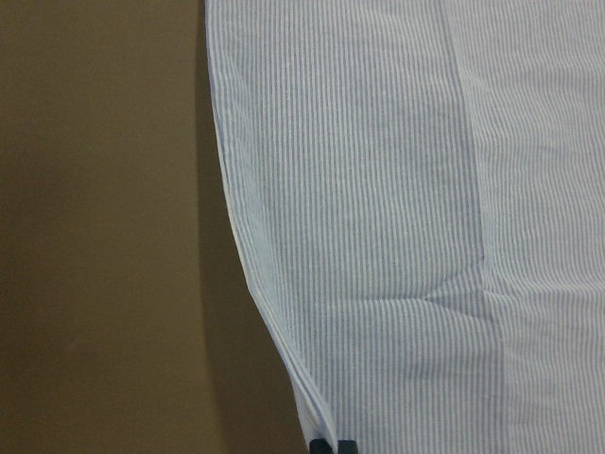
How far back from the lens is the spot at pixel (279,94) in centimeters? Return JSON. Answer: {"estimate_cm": 21.9}
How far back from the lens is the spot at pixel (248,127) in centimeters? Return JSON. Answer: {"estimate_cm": 21.5}
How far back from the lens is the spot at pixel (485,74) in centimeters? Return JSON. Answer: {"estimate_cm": 23.8}
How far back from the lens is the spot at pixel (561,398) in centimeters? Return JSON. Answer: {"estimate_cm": 20.5}
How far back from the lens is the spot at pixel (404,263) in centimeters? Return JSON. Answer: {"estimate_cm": 20.7}
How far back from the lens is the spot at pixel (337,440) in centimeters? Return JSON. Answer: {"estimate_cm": 17.6}
